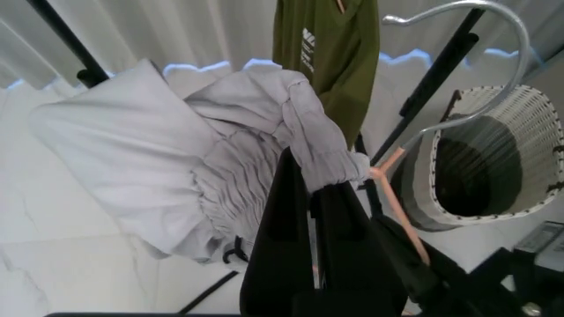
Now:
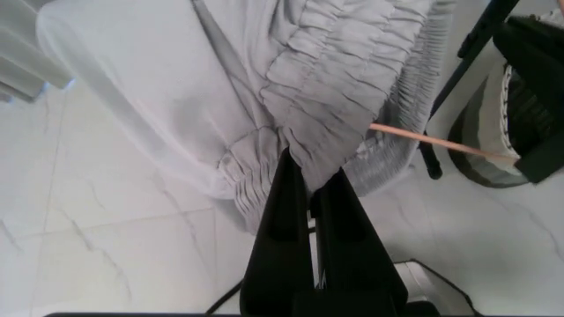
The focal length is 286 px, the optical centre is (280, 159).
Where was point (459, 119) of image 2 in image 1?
[400, 167]
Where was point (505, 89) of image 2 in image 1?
[434, 148]
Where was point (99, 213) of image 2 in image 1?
[27, 228]
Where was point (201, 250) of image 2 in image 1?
[140, 275]
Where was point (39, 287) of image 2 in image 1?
out of view
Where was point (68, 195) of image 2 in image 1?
out of view
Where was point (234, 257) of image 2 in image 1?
[176, 285]
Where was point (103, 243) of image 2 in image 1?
[27, 262]
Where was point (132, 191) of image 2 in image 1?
[71, 206]
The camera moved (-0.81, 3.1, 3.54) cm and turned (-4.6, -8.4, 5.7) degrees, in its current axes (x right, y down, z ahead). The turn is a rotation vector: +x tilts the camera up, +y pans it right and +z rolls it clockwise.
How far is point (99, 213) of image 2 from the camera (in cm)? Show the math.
Match in image 1: (27, 228)
Lens distortion: small
With the camera's turn undone = (27, 228) rotated by (4.6, 8.4, -5.7) degrees = (103, 218)
Parallax in y = 218 - 213 = 5 px, too small to triangulate
Depth by eye ≈ 128.1 cm
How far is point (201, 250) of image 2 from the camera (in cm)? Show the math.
Match in image 1: (140, 275)
Lens distortion: small
With the camera's turn undone = (140, 275) rotated by (4.6, 8.4, -5.7) degrees = (202, 254)
Parallax in y = 254 - 250 = 4 px, too small to triangulate
Depth by eye ≈ 114.7 cm
